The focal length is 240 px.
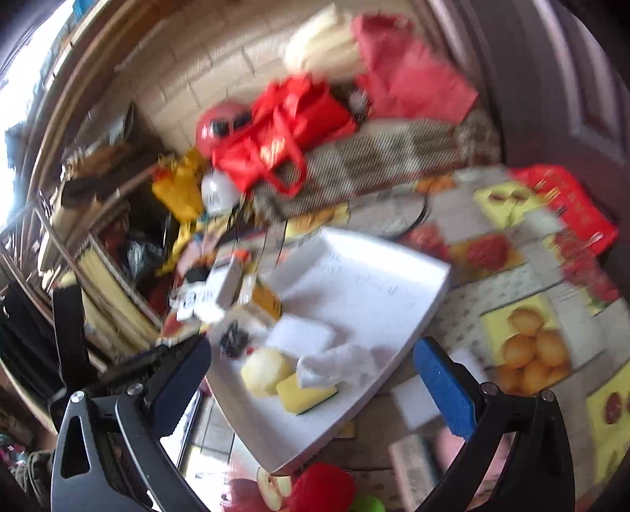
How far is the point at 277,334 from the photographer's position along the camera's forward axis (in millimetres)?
325

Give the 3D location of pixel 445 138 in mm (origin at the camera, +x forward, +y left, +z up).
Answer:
(469, -325, 314)

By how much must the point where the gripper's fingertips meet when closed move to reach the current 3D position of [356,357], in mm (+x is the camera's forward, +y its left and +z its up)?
(100, -43, -54)

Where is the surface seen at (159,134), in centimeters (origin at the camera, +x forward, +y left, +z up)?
(84.6, 71.8, 62.3)

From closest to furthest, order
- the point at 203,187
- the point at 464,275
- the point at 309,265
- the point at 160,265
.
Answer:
the point at 464,275, the point at 309,265, the point at 203,187, the point at 160,265

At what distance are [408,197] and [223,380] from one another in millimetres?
487

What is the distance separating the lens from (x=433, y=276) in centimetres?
27.8

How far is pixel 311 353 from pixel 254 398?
0.330ft

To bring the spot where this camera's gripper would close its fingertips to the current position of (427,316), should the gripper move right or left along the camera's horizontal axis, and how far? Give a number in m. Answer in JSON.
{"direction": "right", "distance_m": 0.126}

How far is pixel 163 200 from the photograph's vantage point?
2.524 feet

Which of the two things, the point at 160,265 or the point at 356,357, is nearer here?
the point at 356,357

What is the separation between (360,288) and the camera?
351 mm

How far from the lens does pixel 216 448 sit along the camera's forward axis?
239mm

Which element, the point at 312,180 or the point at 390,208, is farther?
the point at 312,180

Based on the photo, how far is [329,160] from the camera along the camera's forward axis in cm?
60.0

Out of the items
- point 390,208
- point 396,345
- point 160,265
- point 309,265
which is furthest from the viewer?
point 160,265

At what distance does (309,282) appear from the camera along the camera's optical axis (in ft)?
1.342

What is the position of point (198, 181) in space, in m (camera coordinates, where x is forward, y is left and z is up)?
(0.818, 0.439, 0.328)

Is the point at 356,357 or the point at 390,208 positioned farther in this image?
the point at 390,208

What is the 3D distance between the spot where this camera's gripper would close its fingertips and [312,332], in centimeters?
18.7

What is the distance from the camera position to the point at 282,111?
0.521 meters

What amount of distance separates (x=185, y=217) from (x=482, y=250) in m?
0.963

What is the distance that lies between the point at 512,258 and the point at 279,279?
0.377 m

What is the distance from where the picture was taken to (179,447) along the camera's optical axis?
24.3cm

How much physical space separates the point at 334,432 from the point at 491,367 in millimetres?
179

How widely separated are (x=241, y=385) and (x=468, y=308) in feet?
1.052

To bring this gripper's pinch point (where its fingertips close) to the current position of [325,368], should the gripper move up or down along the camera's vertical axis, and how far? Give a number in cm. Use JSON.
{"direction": "down", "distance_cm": 6.1}
